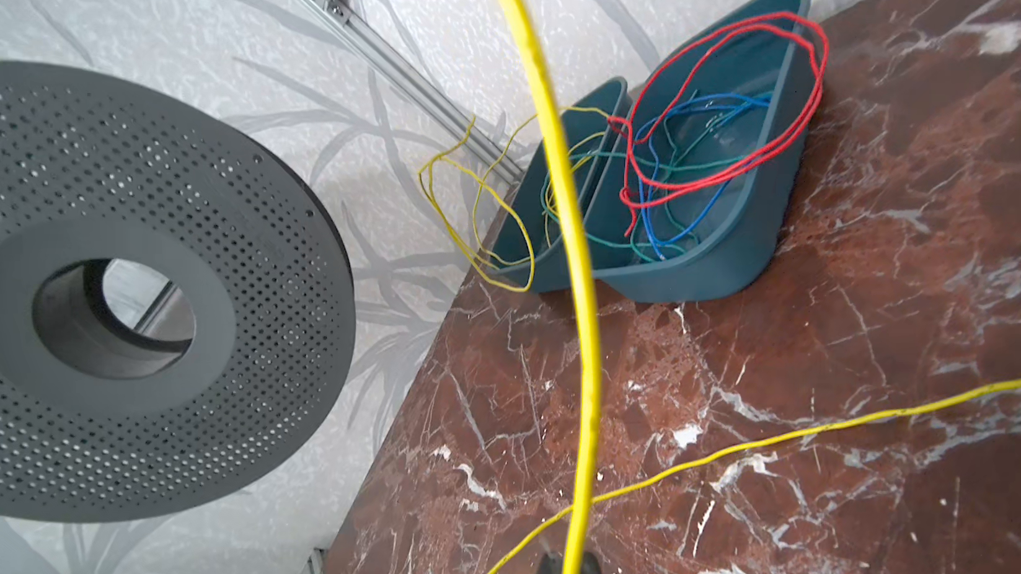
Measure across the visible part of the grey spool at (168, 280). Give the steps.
True span ≈ 19.6 cm
Opposite edges: (168, 97), (168, 512)
Apparent span = 512 - 97 = 415 px
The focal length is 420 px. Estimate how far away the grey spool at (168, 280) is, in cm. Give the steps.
Depth = focal length × true span / apparent span = 420 × 19.6 / 415 = 19.8 cm
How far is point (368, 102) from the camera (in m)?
0.715
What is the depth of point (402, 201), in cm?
75.5
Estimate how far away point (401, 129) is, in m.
0.748
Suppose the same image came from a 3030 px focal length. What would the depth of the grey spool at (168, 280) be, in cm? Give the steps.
Depth = focal length × true span / apparent span = 3030 × 19.6 / 415 = 143.1 cm
